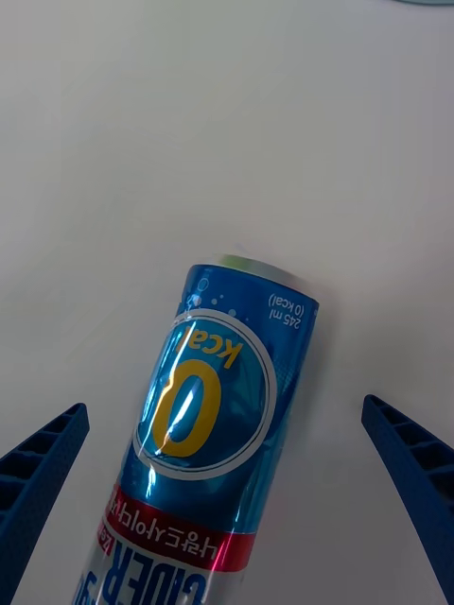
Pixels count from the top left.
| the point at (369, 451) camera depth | 0.141 m |
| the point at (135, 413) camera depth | 0.172 m |
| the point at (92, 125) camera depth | 0.224 m |
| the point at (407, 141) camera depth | 0.166 m |
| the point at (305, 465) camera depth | 0.146 m |
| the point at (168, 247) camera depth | 0.188 m |
